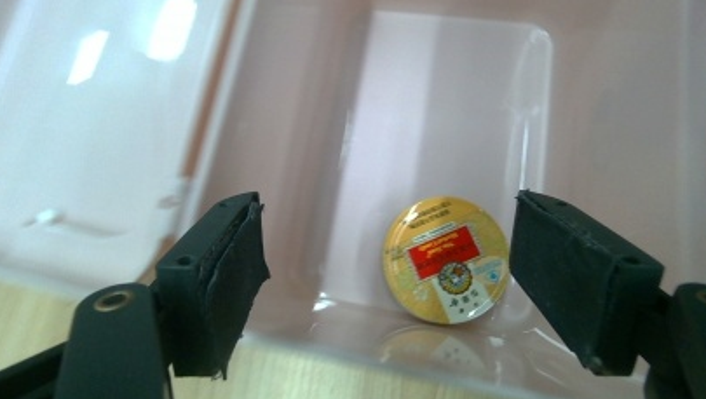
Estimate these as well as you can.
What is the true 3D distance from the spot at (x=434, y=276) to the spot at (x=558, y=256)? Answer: approx 14.0 cm
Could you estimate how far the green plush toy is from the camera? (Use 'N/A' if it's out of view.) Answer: N/A
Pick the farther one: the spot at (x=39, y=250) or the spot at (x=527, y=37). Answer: The spot at (x=527, y=37) is more distant.
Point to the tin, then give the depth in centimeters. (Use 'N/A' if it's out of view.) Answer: (x=448, y=258), 22.1 cm
